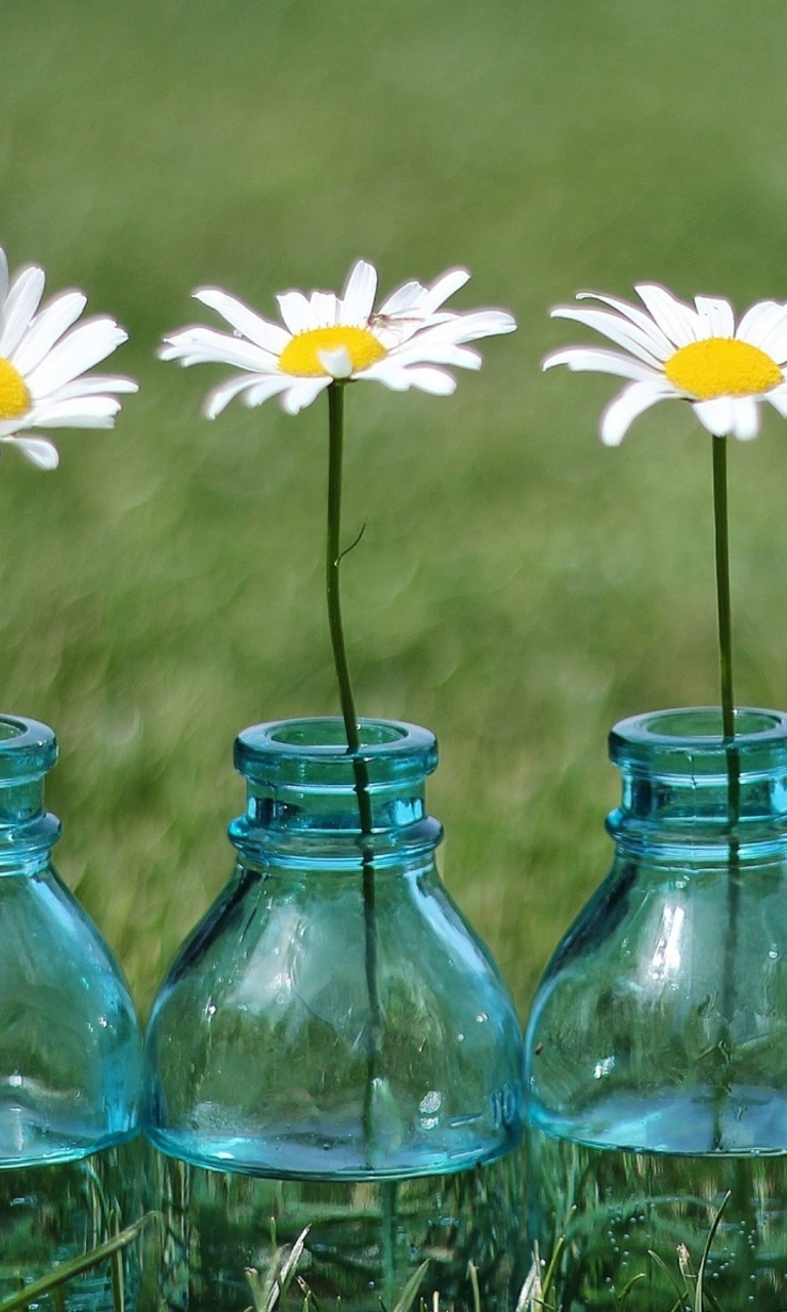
Q: The yellow flower center seen at (331, 340): how long? Tell me briefly.
A: 0.019 meters, roughly.
Q: How long is the bottle lip ring seen at (331, 746) in reality? Tell me briefly.
A: around 0.038 meters
Q: Compared to 0.07 meters, is the glass bottle neck seen at (335, 792) wider? Return a boolean.
A: False
Q: How far apart, point to point, are the green flower stem seen at (351, 749) and the daisy flower seen at (338, 341)? Tell me briefly.
A: Looks like 0.078 meters.
Q: How long is it, the daisy flower seen at (338, 341)? Tell me briefly.
A: 0.066 meters, roughly.
Q: How far away does the green flower stem seen at (351, 749) sit from the point where this was shot? Tell me briefly.
A: It's about 0.604 meters away.
